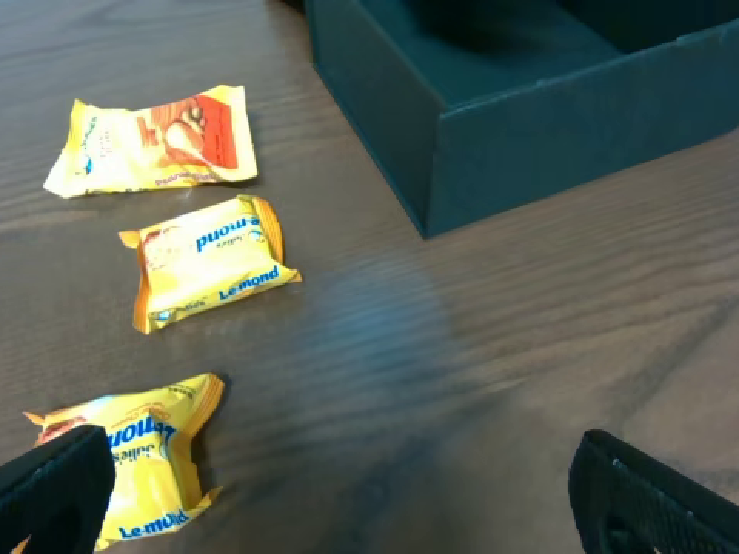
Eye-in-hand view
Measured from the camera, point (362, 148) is 308 mm away.
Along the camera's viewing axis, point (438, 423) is 207 mm out.
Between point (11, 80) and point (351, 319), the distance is 350 mm.
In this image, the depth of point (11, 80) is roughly 371 mm.
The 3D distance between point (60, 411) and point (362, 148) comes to 213 mm.
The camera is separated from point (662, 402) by 211 mm.
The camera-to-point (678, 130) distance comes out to 279 mm.
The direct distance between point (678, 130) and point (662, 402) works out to 155 mm.
